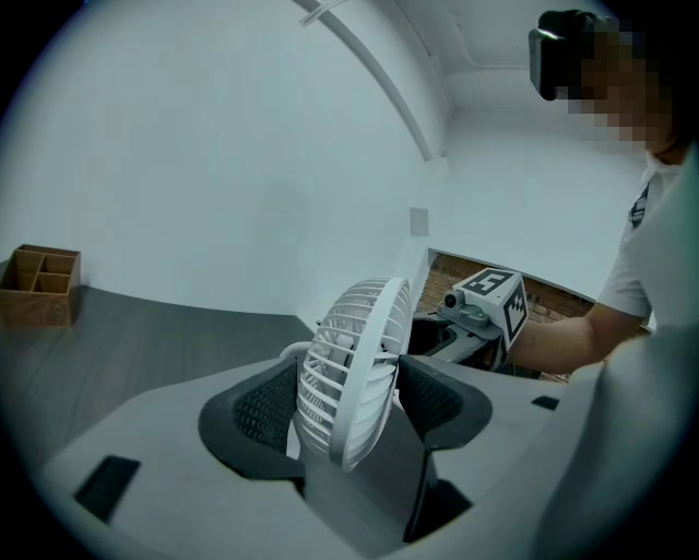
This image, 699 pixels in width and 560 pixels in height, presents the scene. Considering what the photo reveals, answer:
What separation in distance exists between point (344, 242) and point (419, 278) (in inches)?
30.54

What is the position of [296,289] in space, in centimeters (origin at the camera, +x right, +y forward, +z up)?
(-23.0, 71.8, -4.7)

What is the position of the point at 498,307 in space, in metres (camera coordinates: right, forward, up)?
(0.153, 0.133, -0.030)

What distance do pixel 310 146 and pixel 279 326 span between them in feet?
2.366

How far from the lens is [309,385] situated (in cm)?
7.0

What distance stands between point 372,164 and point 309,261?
62.4 cm

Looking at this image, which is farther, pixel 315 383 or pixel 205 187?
pixel 205 187

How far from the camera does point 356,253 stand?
2.994ft

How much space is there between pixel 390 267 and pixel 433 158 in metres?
1.003

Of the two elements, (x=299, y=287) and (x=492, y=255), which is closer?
(x=299, y=287)

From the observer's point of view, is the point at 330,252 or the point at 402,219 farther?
the point at 402,219

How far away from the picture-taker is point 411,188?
3.594 ft

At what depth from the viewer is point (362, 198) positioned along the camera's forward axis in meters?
0.813

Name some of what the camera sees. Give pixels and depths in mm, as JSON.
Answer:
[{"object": "plain white wall", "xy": [217, 164], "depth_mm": 368}]

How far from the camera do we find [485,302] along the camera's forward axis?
151 millimetres

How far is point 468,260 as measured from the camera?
116.4 centimetres

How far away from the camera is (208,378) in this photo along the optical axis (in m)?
0.049

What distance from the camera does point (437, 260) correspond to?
4.322 ft
